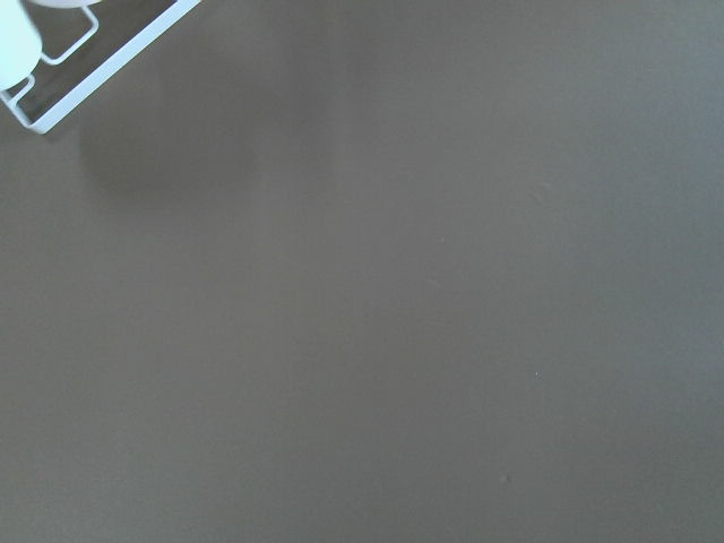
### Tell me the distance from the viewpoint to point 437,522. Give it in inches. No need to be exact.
14 in

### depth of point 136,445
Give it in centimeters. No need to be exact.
37 cm

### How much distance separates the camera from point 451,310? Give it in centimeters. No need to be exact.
36 cm

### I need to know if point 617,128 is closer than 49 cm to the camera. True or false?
True

